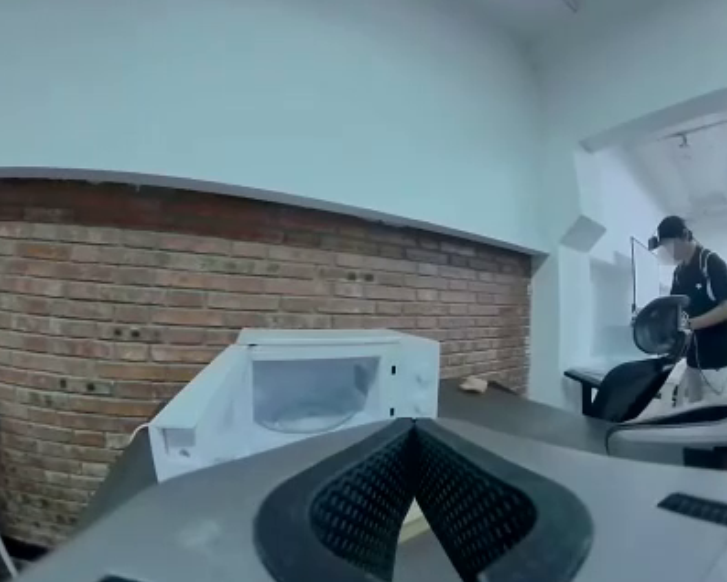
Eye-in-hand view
Relative to the camera, the microwave at (312, 387) sits at a depth of 25.7 inches.
Of point (420, 379) and point (460, 379), the more distant from the viewpoint is point (460, 379).
Point (229, 355) sits 15.7 inches from the camera.
The direct distance between point (456, 35) and point (420, 379) works out to 68.6 inches.
Measured from the camera, point (440, 335) is 46.1 inches away.
Between point (456, 35) and point (651, 172), the greater distance from the camera belongs to point (651, 172).
